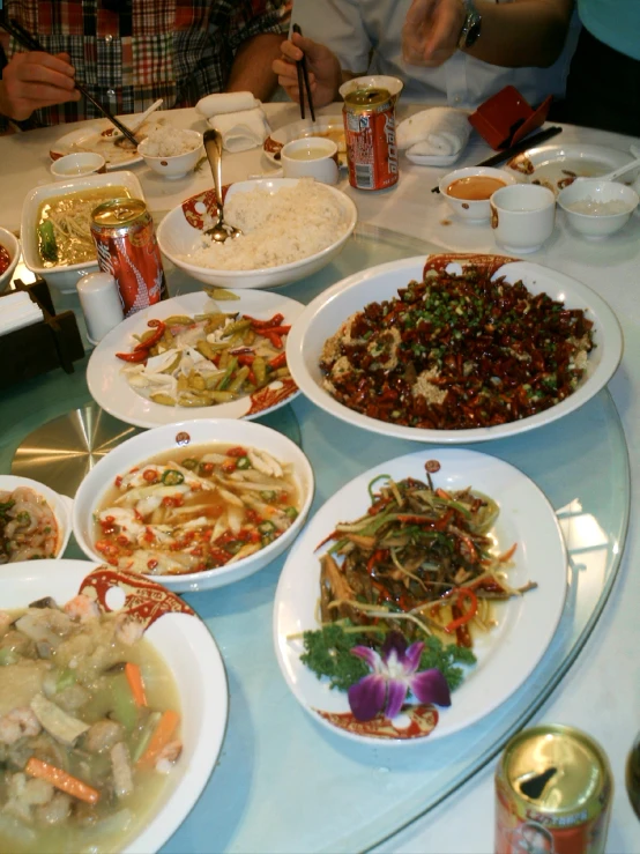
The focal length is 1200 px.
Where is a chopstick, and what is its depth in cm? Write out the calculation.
Pixel: (516, 148)
Edges: (431, 191), (560, 127)
Apparent span = √((560 - 431)² + (191 - 127)²) = 144 px
True span ≈ 16.4 cm
Depth = focal length · true span / apparent span = 1200 · 16.4 / 144 = 136.7 cm
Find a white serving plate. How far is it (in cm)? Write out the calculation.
Pixel: (411, 269)
Edges: (287, 341), (622, 339)
Apparent span = √((622 - 287)² + (341 - 339)²) = 335 px
True span ≈ 29.1 cm
Depth = focal length · true span / apparent span = 1200 · 29.1 / 335 = 104.2 cm
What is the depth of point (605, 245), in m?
1.20
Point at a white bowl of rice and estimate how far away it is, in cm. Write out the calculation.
Pixel: (266, 227)
Edges: (162, 247), (356, 217)
Apparent span = √((356 - 162)² + (247 - 217)²) = 196 px
True span ≈ 20.0 cm
Depth = focal length · true span / apparent span = 1200 · 20.0 / 196 = 122.4 cm
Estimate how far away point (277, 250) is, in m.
1.18
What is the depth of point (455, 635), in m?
0.82
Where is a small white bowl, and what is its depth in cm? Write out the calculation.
Pixel: (195, 437)
Edges: (75, 497), (313, 481)
Apparent span = √((313 - 75)² + (497 - 481)²) = 239 px
True span ≈ 19.0 cm
Depth = focal length · true span / apparent span = 1200 · 19.0 / 239 = 95.4 cm
